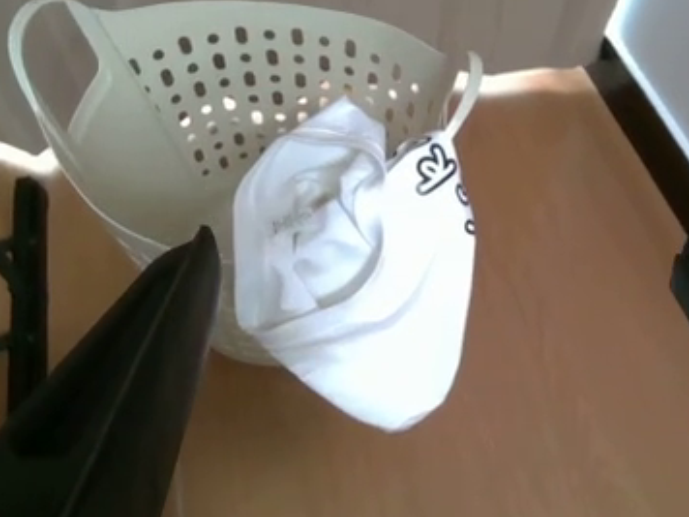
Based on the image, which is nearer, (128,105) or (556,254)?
(128,105)

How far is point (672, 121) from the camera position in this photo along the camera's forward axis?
0.990 metres

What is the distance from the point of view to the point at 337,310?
559mm

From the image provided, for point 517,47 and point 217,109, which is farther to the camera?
point 517,47

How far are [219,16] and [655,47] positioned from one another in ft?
2.280

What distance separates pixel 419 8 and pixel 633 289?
561 millimetres

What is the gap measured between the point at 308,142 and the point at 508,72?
707 mm

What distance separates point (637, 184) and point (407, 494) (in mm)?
656

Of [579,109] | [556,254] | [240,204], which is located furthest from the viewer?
[579,109]

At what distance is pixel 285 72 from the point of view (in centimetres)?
86.6

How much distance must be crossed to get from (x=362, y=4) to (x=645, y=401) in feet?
2.386

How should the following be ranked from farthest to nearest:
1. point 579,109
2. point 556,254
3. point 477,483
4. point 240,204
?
1. point 579,109
2. point 556,254
3. point 477,483
4. point 240,204

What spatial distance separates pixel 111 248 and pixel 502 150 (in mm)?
658

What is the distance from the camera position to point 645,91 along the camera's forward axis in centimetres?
104.5

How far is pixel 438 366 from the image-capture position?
631mm

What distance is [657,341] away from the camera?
0.876 metres

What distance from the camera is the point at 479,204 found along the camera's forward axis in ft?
3.338

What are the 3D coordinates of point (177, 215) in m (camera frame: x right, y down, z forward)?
(-0.235, -0.059, 0.935)

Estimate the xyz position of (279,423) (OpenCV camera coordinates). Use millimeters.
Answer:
(-82, 216, 830)

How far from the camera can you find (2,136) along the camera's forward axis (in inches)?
40.93

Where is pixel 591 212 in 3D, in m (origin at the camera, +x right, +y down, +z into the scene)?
(0.409, -0.076, 1.012)

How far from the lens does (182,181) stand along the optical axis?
3.041 feet
